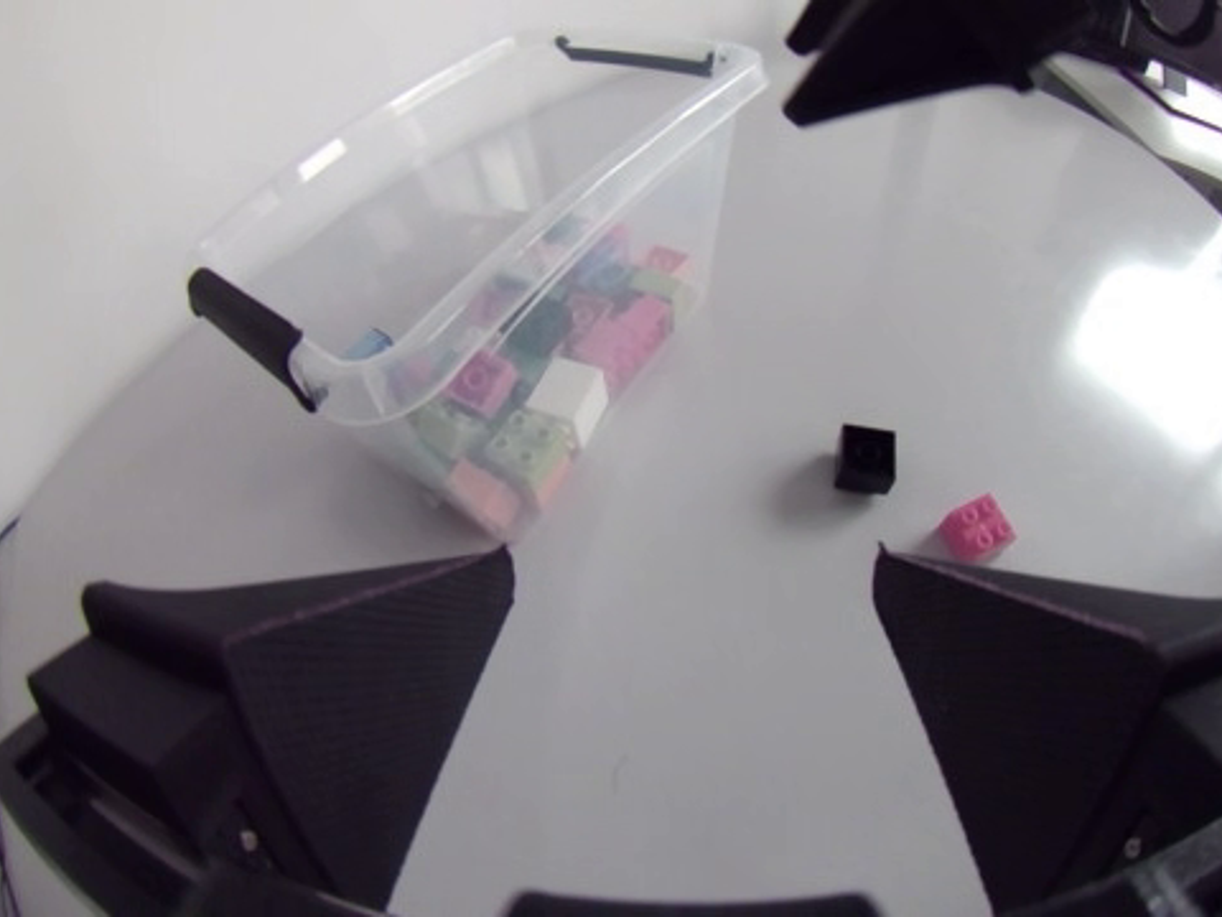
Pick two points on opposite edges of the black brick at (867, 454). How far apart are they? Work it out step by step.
Physical span ≈ 3.9 cm
Endpoints: (862, 496), (871, 427)
Apparent span = √((871 − 862)² + (496 − 427)²) = 70 px
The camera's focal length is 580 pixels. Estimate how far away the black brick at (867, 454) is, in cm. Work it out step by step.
Distance from the camera = focal length × physical span / apparent span = 580 × 3.9 / 70 = 32.3 cm
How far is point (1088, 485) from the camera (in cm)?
31.3
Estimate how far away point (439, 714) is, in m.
0.074
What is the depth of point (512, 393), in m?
0.233
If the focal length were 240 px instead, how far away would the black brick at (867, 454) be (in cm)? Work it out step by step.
Distance from the camera = focal length × physical span / apparent span = 240 × 3.9 / 70 = 13.4 cm
